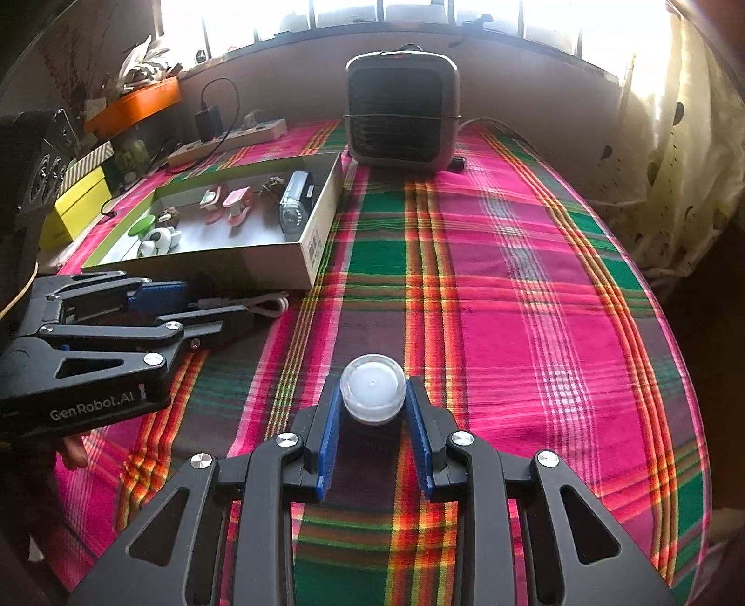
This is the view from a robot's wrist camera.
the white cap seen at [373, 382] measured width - 0.026 m
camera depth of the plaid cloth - 0.173 m
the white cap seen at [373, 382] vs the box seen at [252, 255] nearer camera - The white cap
